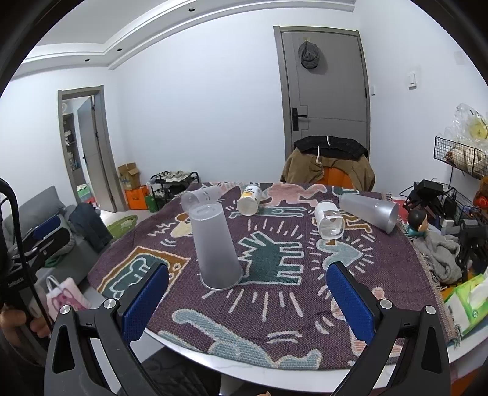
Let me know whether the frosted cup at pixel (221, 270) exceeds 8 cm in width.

no

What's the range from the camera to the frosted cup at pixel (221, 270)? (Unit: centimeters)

approx. 31.1 cm

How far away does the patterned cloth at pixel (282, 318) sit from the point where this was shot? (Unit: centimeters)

approx. 25.7 cm

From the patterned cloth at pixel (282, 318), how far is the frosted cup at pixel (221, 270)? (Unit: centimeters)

approx. 13.2 cm

